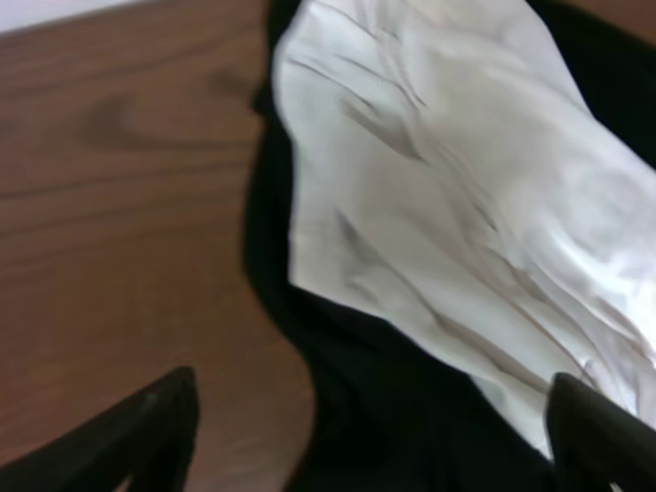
What lateral offset separates the white cloth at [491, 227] from the gripper's fingertips in millimetres?
Answer: Right 54 millimeters
Along the approach direction, how far must the gripper still advance to reach the white cloth in millimetres?
Answer: 120 millimeters
